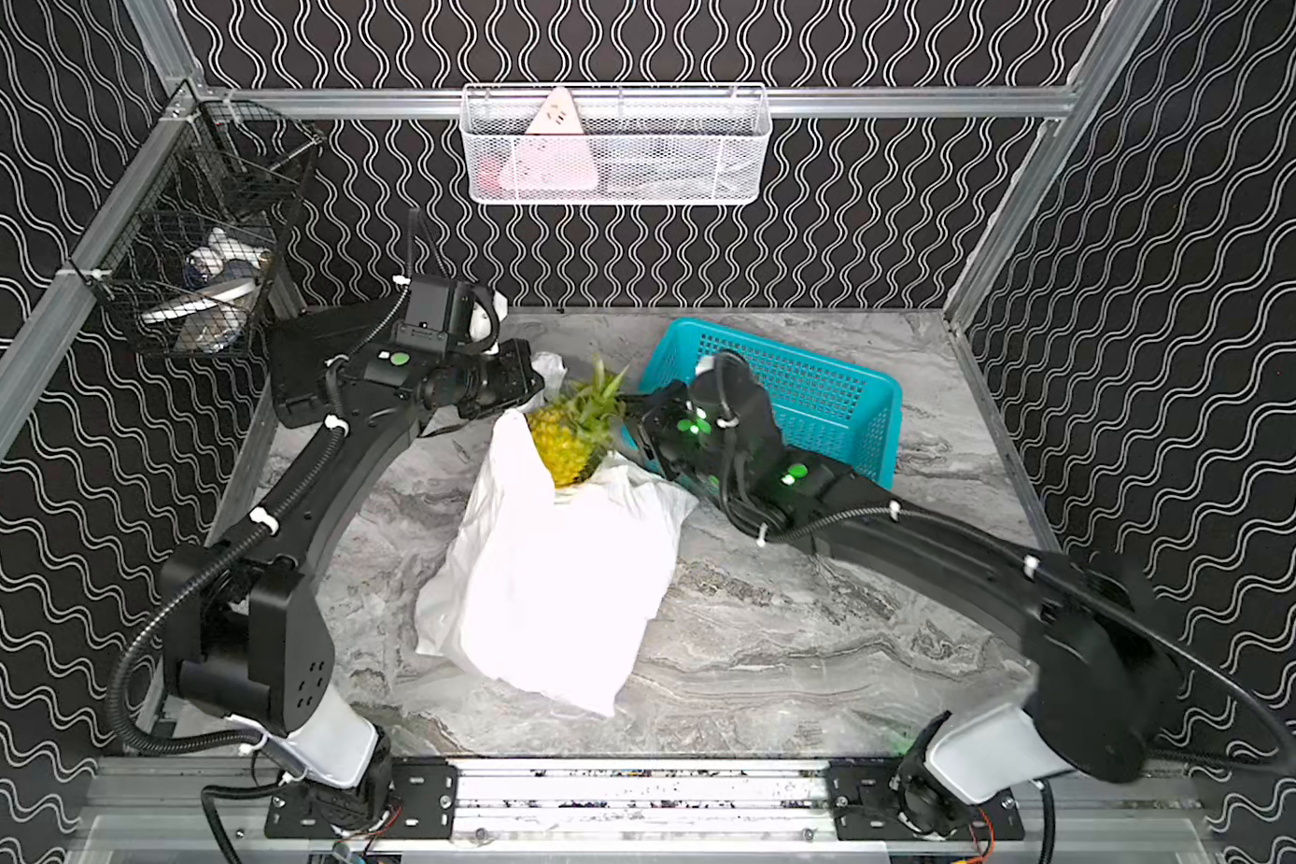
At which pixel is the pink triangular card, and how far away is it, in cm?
(553, 151), 91.2 cm
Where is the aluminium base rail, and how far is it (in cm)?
(535, 802), 77.3 cm
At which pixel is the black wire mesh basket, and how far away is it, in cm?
(190, 262), 85.8 cm
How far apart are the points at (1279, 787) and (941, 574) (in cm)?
49.8
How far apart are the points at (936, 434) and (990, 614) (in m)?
0.650
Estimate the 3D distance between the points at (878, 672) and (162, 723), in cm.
86.5
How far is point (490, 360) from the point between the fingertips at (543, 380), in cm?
12.2
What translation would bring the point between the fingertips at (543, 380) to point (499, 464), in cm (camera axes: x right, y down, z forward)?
-4.4, 9.3, -8.1
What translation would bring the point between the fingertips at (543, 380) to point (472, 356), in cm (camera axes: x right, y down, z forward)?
-6.6, -2.4, -12.3
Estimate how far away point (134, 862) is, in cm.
73.4
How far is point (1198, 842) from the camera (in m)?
0.740
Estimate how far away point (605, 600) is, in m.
0.816
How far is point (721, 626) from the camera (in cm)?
88.8
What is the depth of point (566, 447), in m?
0.808
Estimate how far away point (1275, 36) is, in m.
0.675
